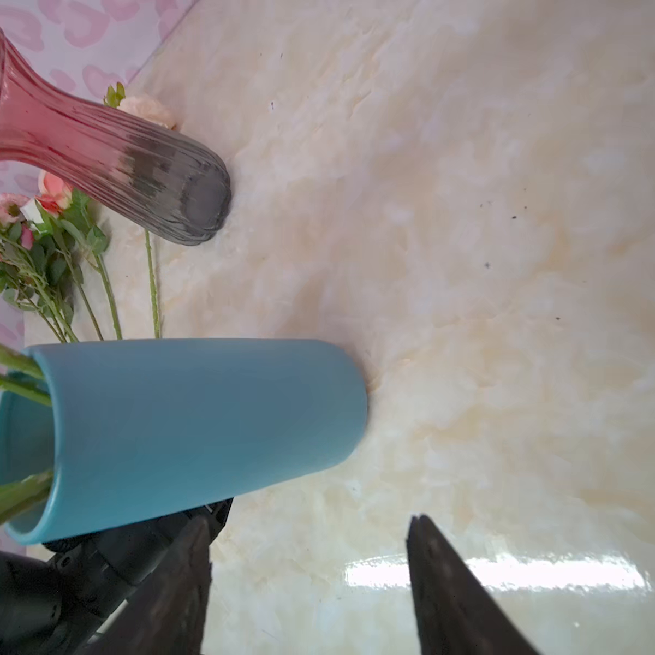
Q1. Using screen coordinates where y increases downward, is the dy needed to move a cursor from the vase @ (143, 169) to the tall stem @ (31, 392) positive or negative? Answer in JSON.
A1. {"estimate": "positive"}

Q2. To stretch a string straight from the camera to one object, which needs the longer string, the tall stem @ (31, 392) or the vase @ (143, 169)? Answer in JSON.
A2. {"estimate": "the vase"}

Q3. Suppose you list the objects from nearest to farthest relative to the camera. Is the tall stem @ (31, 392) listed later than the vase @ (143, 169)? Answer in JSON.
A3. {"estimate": "no"}

